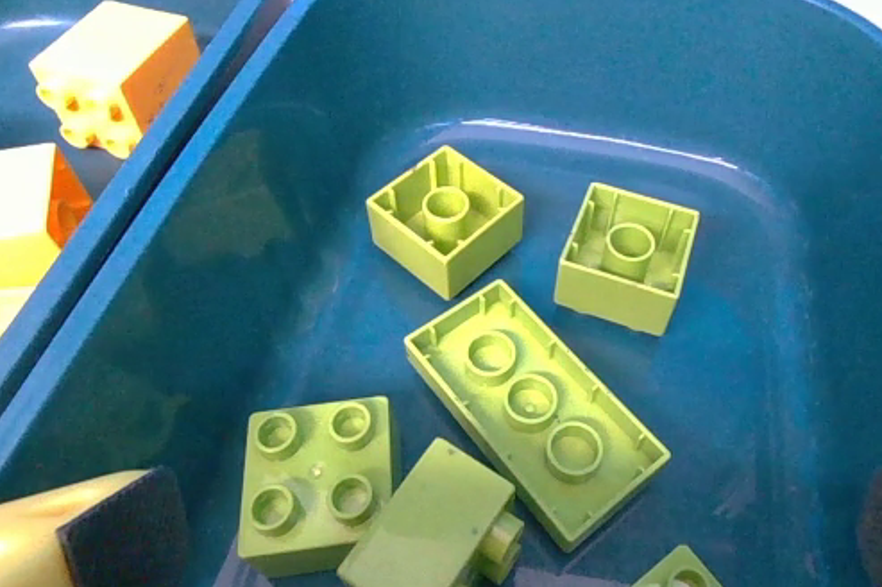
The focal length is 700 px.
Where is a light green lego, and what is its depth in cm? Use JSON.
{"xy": [553, 428], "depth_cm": 16.7}
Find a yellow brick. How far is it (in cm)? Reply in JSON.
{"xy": [111, 70], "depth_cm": 21.1}
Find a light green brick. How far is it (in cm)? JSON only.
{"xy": [621, 274], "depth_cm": 18.6}
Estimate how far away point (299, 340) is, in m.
0.19
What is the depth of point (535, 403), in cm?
17.1
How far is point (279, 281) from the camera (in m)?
0.18
